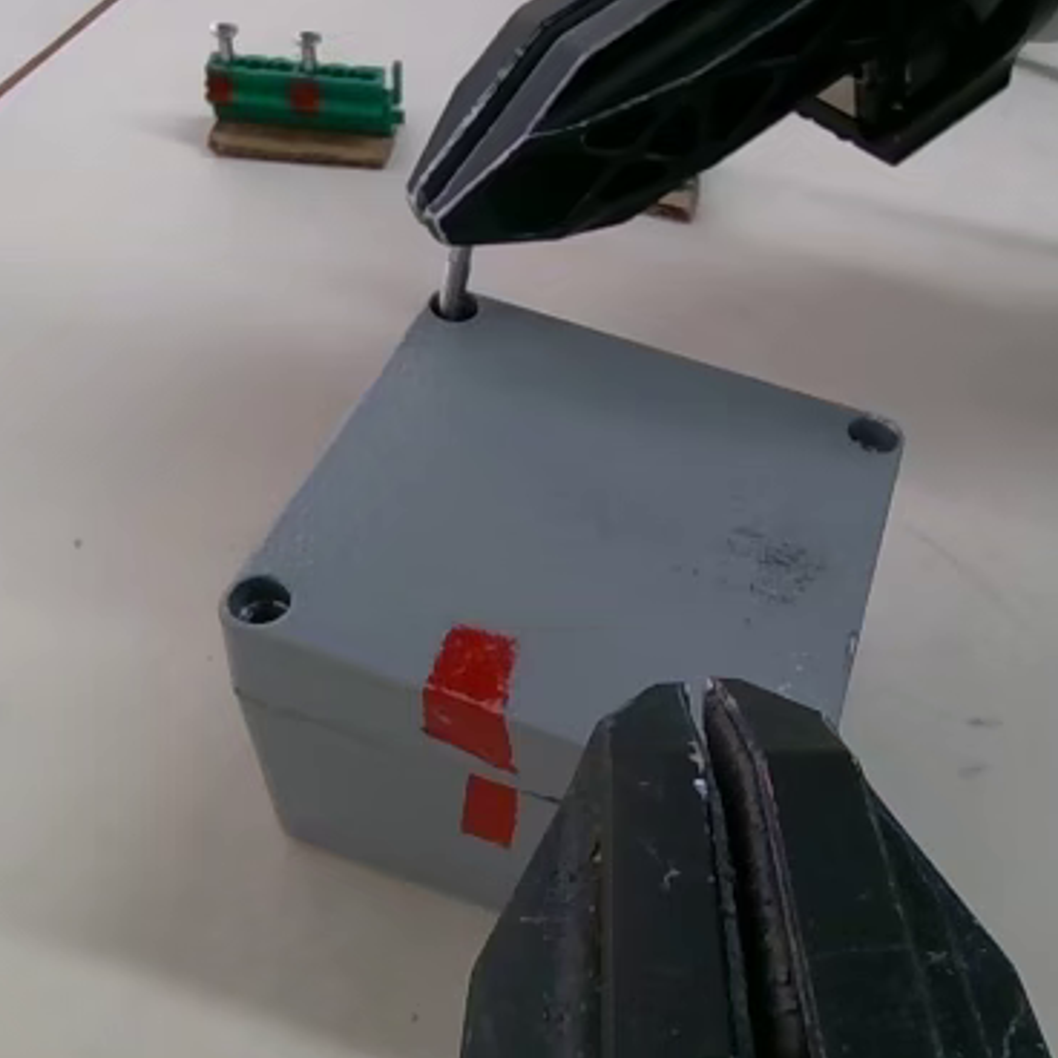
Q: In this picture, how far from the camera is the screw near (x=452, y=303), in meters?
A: about 0.173 meters
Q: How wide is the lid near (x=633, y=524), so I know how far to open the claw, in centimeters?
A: about 7.4 centimeters
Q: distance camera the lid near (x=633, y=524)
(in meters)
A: about 0.151 meters
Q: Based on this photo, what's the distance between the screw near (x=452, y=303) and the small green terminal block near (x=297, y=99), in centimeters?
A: about 14.1 centimeters
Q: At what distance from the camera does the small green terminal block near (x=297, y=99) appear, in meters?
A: about 0.277 meters
